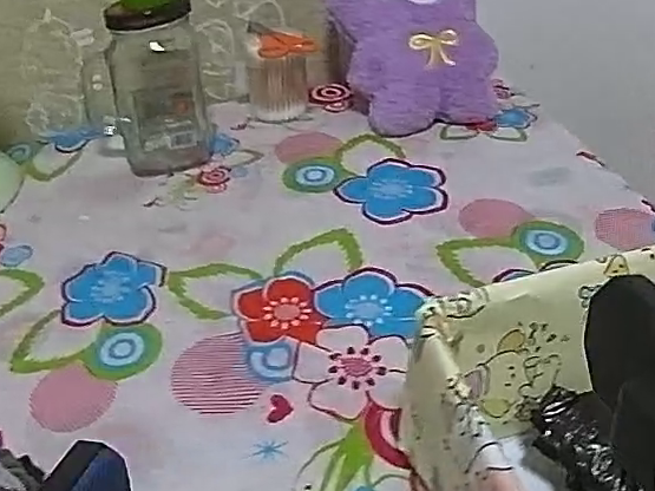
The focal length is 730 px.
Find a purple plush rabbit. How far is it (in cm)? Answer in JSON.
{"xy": [416, 40], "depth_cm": 60.3}
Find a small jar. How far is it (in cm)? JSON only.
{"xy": [279, 79], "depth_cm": 63.4}
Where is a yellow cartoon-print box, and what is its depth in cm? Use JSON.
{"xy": [479, 482], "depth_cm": 21.8}
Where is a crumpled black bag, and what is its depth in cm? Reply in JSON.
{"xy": [582, 459], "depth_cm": 28.5}
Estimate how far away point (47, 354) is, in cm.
39.5
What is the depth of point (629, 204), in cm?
52.7
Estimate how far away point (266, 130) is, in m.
0.638
